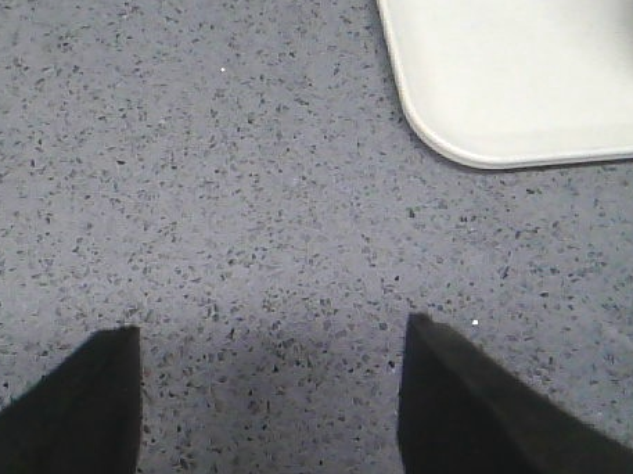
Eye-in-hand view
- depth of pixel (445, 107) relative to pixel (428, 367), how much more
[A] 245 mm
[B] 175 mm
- B
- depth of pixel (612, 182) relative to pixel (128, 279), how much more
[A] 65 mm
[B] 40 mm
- B
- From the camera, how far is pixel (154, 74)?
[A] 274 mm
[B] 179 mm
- A
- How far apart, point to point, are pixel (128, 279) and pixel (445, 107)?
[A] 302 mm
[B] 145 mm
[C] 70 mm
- B
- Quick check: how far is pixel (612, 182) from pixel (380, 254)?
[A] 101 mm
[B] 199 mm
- A
